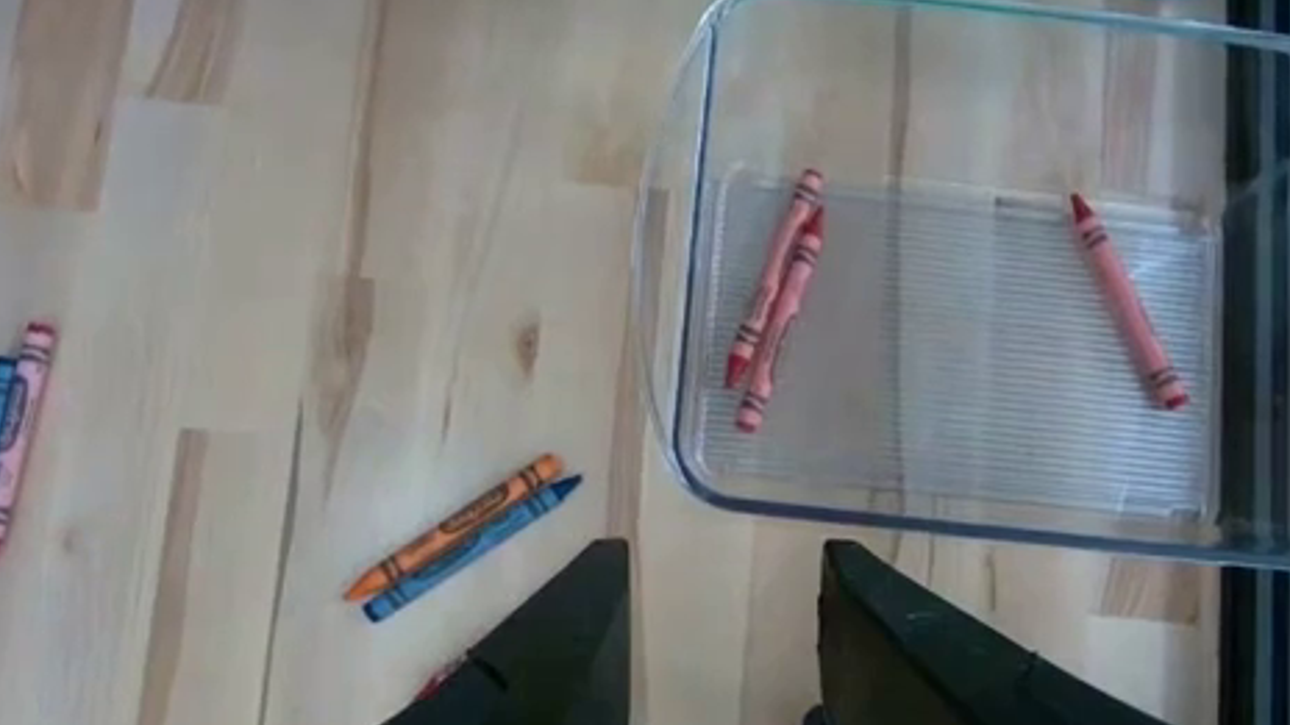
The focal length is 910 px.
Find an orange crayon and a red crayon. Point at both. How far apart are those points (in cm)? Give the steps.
Orange crayon: at (485, 509), depth ≈ 33.4 cm
Red crayon: at (1157, 373), depth ≈ 35.2 cm
Gap across the image ≈ 26.6 cm
Depth gap = 35.2 - 33.4 = 1.8 cm
Distance = √(gap across the image² + depth gap²) = √(26.6² + 1.8²) = 26.7 cm
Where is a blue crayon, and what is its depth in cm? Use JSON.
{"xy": [546, 498], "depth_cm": 33.5}
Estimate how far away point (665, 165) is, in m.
0.359
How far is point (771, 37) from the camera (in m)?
0.367
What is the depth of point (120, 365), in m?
0.340
